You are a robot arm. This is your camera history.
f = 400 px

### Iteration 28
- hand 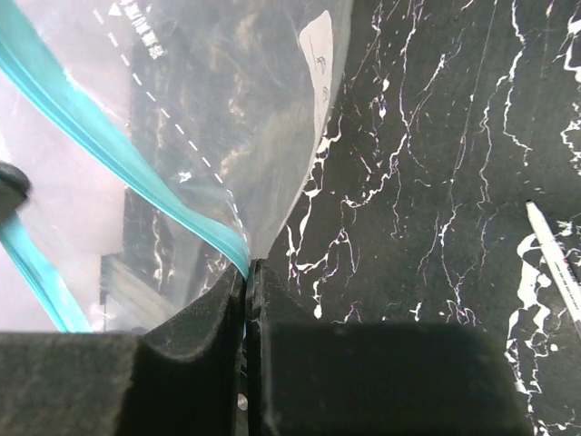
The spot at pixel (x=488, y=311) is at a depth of 28.3 centimetres.

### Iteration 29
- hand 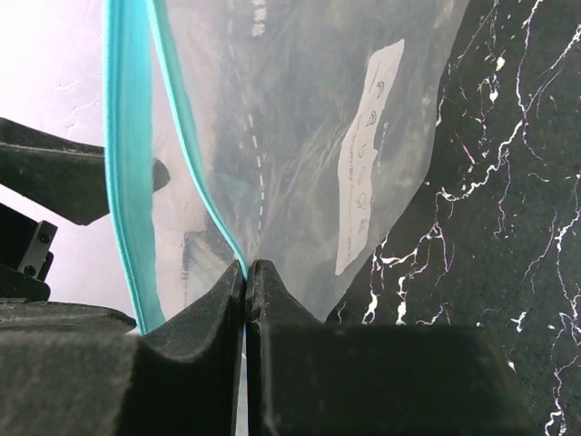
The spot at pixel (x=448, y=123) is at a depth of 32.0 centimetres.
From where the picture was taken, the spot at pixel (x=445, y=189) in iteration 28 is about 29.8 centimetres away.

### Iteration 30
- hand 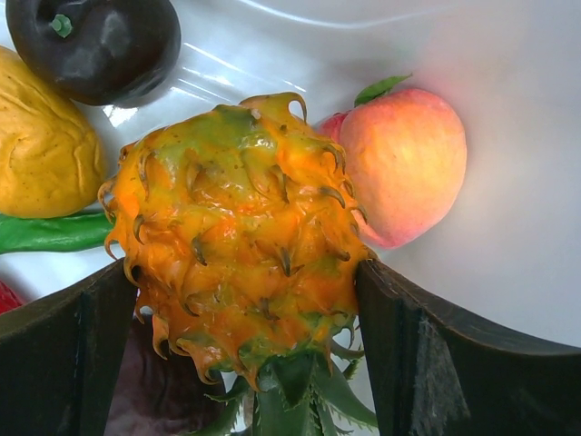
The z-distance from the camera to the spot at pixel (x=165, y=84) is 19.6 centimetres.
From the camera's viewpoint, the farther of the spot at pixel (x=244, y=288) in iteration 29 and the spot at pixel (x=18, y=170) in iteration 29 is the spot at pixel (x=18, y=170) in iteration 29.
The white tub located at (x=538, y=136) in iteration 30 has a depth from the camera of 15.7 centimetres.

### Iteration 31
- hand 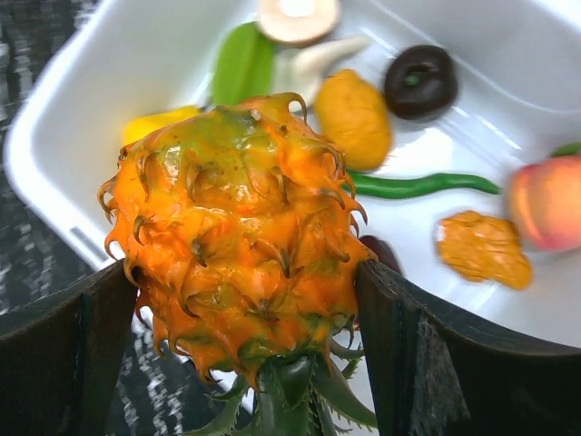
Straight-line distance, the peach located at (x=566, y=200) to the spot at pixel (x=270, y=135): 27.3 centimetres.
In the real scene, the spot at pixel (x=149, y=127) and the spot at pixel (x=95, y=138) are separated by 4.7 centimetres, point to point.
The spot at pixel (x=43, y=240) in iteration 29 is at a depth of 20.2 centimetres.
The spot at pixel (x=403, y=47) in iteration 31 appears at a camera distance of 36.2 centimetres.
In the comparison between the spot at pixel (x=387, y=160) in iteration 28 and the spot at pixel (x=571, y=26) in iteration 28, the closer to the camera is the spot at pixel (x=571, y=26) in iteration 28.
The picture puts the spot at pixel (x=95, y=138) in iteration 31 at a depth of 34.0 centimetres.
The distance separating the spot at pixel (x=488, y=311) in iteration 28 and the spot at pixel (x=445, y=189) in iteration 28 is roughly 9.2 centimetres.
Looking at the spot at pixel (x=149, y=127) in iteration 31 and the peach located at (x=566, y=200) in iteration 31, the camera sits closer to the peach located at (x=566, y=200) in iteration 31.
